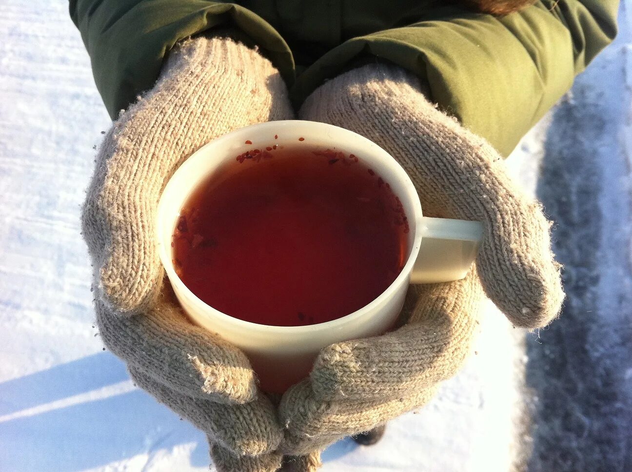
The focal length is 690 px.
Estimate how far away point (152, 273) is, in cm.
26.3
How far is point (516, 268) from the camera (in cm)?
26.5
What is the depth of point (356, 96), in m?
0.336
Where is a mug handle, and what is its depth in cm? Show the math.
Pixel: (445, 249)
Endpoints: (414, 283), (472, 221)
Size in pixels = sqrt((472 - 414)^2 + (283 - 221)^2) = 85 px
Physical size: about 3.2 cm
Depth = focal length * physical size / size in pixels = 690 * 3.2 / 85 = 26.0 cm
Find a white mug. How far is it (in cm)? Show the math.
Pixel: (371, 320)
Endpoints: (158, 246), (474, 256)
Size in pixels = sqrt((474 - 158)^2 + (256 - 246)^2) = 316 px
Physical size: about 12.1 cm
Depth = focal length * physical size / size in pixels = 690 * 12.1 / 316 = 26.4 cm
